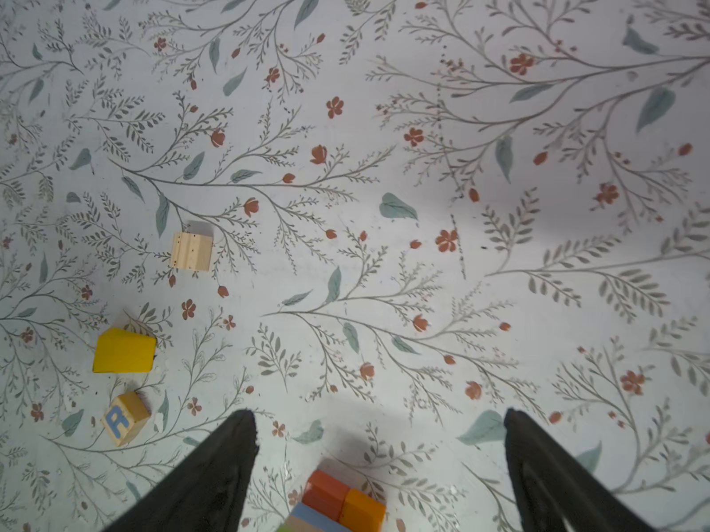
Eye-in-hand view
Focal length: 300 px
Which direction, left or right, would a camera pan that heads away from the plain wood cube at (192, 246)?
right
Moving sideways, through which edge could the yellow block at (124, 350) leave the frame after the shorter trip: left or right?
left
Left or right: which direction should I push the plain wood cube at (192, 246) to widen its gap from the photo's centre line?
left
